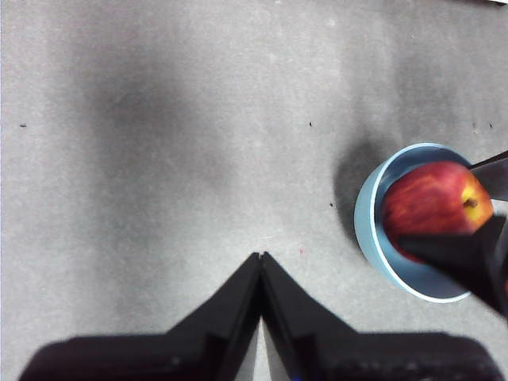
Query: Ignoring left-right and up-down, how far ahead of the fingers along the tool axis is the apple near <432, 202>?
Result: 4.4 in
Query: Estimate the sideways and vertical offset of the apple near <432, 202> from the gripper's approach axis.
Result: Right by 4.6 in, down by 0.8 in
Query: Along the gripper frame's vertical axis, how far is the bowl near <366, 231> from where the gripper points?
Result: Down by 1.9 in
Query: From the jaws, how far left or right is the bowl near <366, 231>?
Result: Right by 3.0 in
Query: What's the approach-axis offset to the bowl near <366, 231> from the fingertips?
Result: 4.7 in
